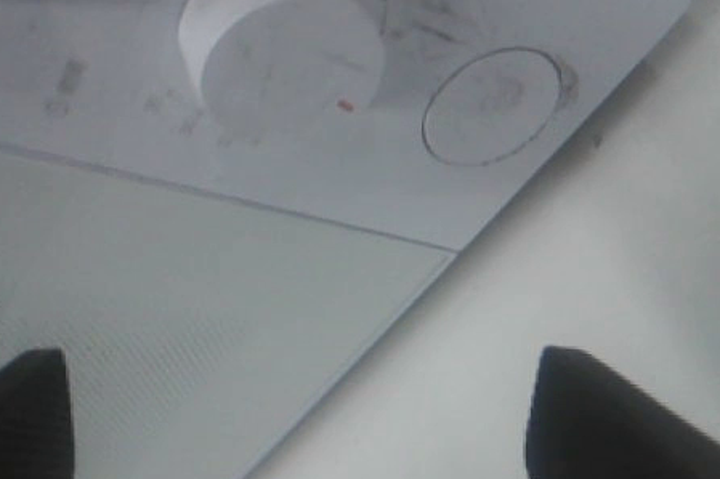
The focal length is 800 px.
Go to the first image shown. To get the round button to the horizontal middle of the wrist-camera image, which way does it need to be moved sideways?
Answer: left
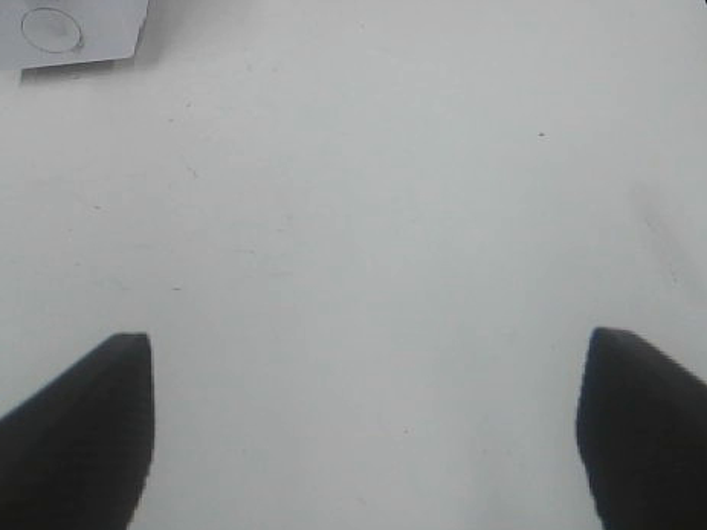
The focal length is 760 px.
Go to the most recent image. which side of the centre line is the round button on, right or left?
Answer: left
